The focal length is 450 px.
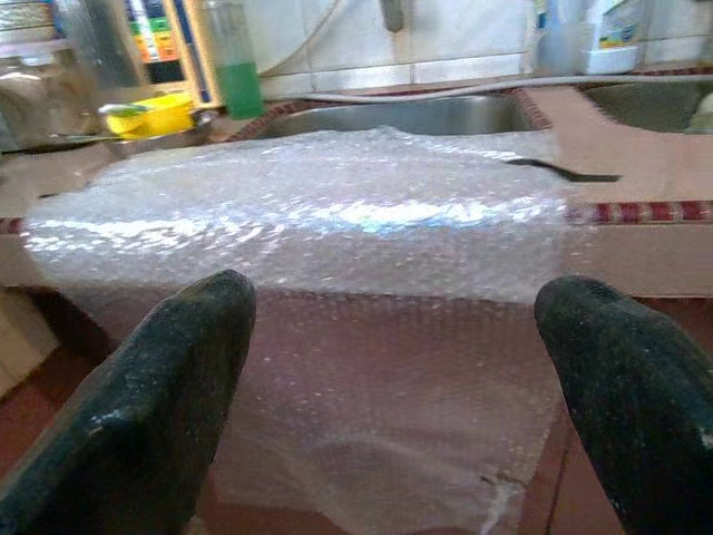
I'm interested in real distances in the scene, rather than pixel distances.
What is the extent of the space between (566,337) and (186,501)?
0.07 metres

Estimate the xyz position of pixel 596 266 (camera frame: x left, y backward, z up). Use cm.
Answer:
(-17.5, -32.2, -0.3)

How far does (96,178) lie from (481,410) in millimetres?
448

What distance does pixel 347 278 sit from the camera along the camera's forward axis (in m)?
0.35

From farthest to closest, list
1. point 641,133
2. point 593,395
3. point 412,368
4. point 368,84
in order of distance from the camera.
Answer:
1. point 368,84
2. point 641,133
3. point 412,368
4. point 593,395

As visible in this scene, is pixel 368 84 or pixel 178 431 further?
pixel 368 84

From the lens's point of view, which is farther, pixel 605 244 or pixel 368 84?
pixel 368 84

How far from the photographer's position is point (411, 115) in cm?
75.9

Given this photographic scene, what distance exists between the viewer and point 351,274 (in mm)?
350

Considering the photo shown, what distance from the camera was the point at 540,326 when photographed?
0.10m

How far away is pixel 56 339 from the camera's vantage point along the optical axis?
539 millimetres

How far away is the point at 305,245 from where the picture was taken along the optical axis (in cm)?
34.8

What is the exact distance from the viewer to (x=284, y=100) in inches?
32.05

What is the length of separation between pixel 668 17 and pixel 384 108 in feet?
1.50

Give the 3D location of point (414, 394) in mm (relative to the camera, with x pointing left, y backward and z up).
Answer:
(-55, -411, -120)

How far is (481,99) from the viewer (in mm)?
715

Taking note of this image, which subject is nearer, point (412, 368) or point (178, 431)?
point (178, 431)

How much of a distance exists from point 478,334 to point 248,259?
19.3cm

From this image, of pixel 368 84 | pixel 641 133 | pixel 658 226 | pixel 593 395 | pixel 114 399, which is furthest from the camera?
pixel 368 84

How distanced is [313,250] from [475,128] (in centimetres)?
50.2

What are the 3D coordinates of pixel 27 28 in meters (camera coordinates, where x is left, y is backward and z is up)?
(0.437, -0.602, 0.314)

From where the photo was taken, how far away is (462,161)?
14.78 inches

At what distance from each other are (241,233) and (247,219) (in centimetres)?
1.3
